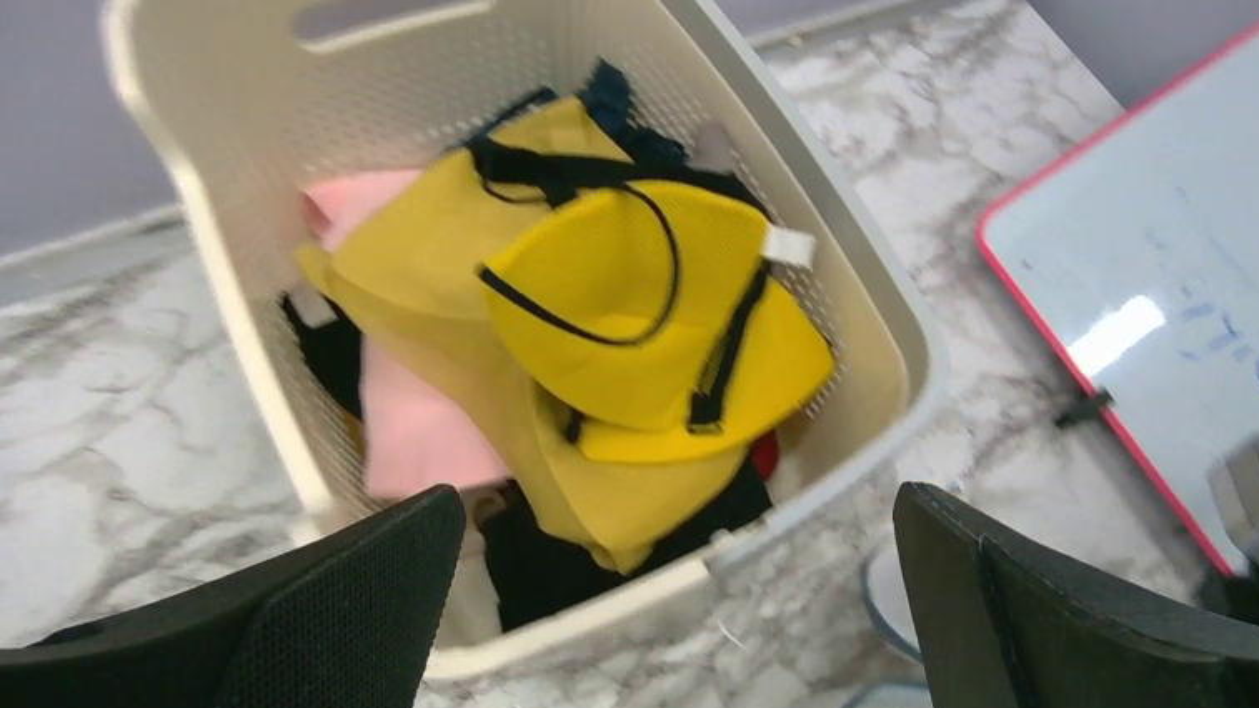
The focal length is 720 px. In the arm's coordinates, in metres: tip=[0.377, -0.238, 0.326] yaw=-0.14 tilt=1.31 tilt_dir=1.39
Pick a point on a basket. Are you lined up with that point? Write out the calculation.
Basket: at (272, 109)
Going straight down, the gripper lands at: (641, 598)
Offset right in the image ≈ -0.215 m
Offset up in the image ≈ 0.279 m
Image right, in the arm's axes = (cos(yaw), sin(yaw)) = (cos(-0.14), sin(-0.14)) = (0.990, -0.140)
Image up, in the arm's axes = (-sin(yaw), cos(yaw)) = (0.140, 0.990)
Move = offset right × image right + offset up × image up = -0.215 × (0.990, -0.140) + 0.279 × (0.140, 0.990) = (-0.174, 0.306) m
New position = tip + move = (0.377, -0.238) + (-0.174, 0.306) = (0.203, 0.068) m
Length of the move = √((-0.174)² + 0.306²) = 0.352 m
Lined up (within 0.02 m)? 0.352 ≥ 0.02, so no
